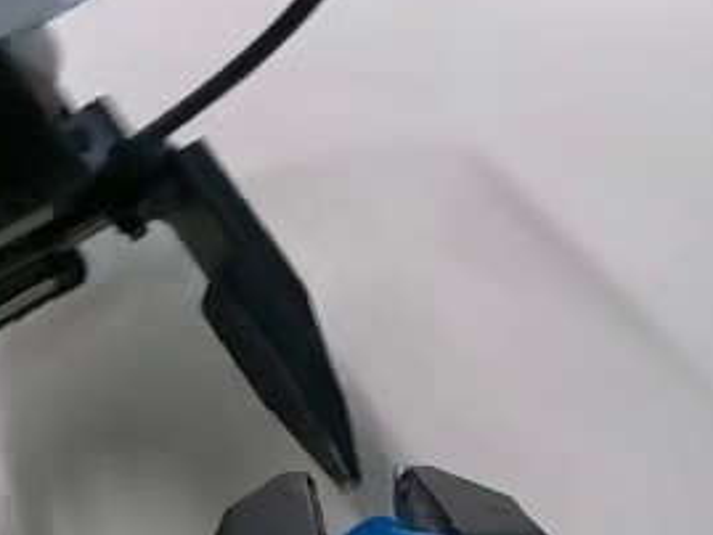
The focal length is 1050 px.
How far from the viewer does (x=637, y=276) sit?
0.825ft

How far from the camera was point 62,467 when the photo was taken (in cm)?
23.3

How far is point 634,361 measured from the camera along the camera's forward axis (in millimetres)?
232

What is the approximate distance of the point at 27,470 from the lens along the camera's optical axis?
234 millimetres

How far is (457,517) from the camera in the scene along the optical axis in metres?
0.08

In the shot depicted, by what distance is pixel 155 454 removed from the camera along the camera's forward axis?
23.1cm

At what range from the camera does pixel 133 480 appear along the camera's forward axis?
0.23 meters

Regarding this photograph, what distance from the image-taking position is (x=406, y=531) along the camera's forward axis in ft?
0.26

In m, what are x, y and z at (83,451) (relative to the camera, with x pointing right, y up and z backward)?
(-0.063, -0.043, -0.235)

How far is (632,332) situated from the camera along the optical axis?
0.785ft
